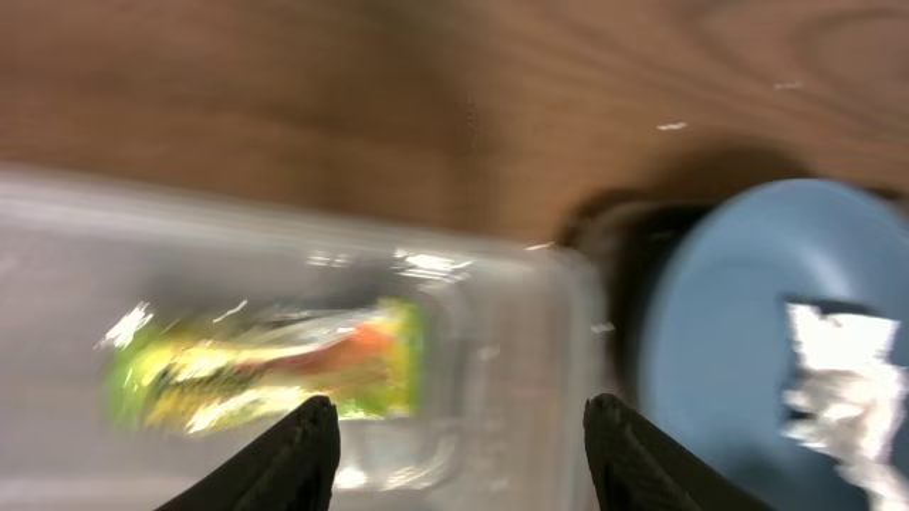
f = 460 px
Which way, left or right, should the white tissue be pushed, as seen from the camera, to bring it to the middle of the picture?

Left

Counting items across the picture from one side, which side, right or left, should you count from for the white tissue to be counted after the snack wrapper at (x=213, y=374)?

Left

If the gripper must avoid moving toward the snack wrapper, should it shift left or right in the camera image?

Right

